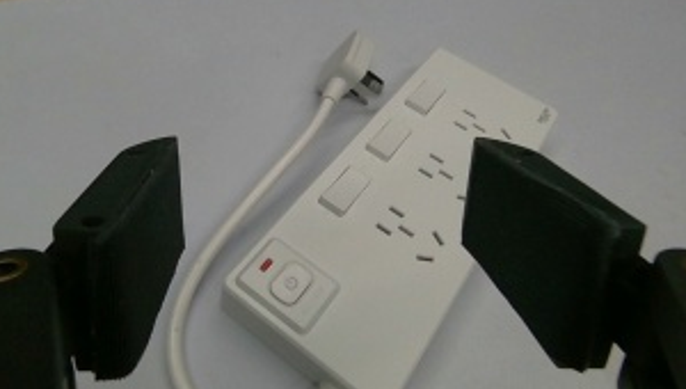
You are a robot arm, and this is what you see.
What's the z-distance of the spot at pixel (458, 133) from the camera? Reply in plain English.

Its depth is about 11.3 inches.

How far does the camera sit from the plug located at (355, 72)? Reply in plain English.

11.5 inches or so.

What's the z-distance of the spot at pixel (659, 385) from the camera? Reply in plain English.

Maybe 2.8 inches.

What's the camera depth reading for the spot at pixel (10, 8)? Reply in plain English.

The spot at pixel (10, 8) sits about 12.2 inches away.

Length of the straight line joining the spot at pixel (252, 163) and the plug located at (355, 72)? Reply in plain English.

Best guess: 3.2 inches.

